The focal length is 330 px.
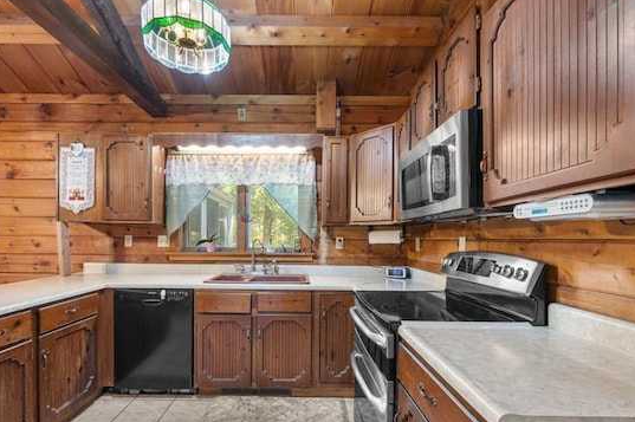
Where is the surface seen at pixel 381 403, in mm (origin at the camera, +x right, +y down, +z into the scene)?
(263, 808, 1389)

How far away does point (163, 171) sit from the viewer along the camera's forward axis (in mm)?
2747

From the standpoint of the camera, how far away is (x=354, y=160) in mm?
2710

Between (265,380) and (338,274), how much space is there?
1055mm

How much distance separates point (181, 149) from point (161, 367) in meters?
1.81

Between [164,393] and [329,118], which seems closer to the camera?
[164,393]

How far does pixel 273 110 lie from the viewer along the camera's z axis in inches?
121

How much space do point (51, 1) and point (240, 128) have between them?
1.55m

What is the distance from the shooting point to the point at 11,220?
2849 millimetres

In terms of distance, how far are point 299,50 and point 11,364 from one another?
2.68 meters

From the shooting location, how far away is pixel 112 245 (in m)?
2.92

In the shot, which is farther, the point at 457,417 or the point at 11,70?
the point at 11,70

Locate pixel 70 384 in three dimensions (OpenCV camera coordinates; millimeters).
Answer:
(-1584, 1112, 2006)

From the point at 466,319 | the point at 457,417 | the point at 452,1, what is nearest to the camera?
the point at 457,417

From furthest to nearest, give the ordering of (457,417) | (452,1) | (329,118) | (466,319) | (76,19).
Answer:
(329,118)
(452,1)
(76,19)
(466,319)
(457,417)

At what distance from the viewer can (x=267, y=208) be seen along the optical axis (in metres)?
3.11

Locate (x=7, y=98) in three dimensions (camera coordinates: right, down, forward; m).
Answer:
(-2.81, -1.02, 2.89)

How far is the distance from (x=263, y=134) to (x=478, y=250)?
1.86m

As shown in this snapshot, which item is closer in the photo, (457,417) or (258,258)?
(457,417)

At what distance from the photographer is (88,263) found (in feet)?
9.43

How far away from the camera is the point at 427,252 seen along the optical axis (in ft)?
8.64

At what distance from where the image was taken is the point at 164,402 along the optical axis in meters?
2.29

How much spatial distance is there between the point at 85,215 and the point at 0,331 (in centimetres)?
124
